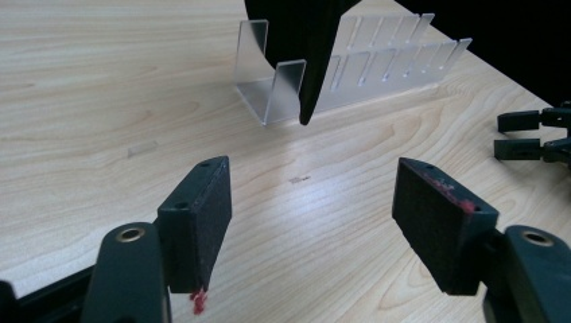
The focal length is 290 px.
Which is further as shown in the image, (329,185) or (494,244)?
(329,185)

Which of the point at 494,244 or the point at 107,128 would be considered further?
the point at 107,128

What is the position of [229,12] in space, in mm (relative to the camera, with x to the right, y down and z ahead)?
(-75, -204, 399)

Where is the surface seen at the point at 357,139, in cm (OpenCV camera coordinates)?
(7.4, -2.2, 29.3)

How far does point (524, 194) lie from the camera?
11.79 inches

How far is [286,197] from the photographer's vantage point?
228 mm

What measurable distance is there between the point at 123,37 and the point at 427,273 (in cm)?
36.3

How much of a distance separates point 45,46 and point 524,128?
0.52 metres

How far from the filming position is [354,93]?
313mm

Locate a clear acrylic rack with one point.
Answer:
[350,74]

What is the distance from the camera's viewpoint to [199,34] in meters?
0.35

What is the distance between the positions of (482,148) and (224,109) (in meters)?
0.29

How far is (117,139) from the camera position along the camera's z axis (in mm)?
224

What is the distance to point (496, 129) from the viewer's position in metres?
0.37

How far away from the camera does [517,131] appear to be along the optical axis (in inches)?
13.91

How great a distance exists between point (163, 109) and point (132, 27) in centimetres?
13.8

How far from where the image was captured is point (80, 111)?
0.23 meters
